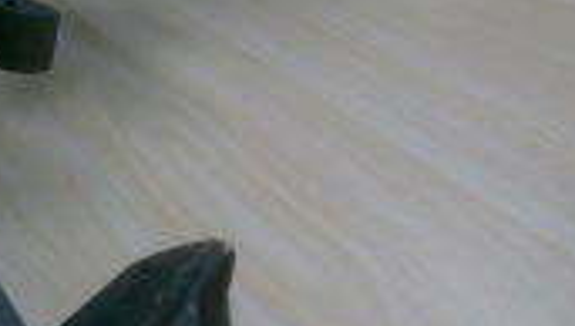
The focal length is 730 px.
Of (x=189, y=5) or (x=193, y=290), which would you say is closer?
(x=193, y=290)

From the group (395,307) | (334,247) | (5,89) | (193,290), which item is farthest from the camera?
(5,89)

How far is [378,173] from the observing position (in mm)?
213

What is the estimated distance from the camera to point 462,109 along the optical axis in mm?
220

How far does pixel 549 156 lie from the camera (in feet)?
0.633

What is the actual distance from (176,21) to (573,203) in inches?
7.56

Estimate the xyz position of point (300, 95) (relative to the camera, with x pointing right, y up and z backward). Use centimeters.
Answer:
(0.6, 2.2, -25.3)

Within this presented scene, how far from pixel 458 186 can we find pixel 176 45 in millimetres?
147

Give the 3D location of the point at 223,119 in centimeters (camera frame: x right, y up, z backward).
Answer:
(-2.0, 1.4, -25.8)

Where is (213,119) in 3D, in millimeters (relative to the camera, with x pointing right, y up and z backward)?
(-23, 14, -260)

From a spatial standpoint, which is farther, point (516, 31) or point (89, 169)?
point (89, 169)

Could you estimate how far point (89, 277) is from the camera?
0.740 feet

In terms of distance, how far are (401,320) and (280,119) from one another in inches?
3.74

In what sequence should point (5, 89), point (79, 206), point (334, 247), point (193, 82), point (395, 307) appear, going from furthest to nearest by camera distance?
point (5, 89) → point (193, 82) → point (79, 206) → point (334, 247) → point (395, 307)

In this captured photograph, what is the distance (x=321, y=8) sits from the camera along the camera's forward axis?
288 millimetres

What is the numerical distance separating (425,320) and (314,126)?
8.7 centimetres

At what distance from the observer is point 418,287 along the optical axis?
179 millimetres

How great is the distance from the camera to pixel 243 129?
0.822 feet

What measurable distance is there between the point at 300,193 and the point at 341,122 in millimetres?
30

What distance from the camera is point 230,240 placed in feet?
0.708

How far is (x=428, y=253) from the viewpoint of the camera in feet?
0.607

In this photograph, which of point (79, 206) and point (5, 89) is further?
point (5, 89)

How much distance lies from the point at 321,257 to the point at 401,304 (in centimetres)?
2.9
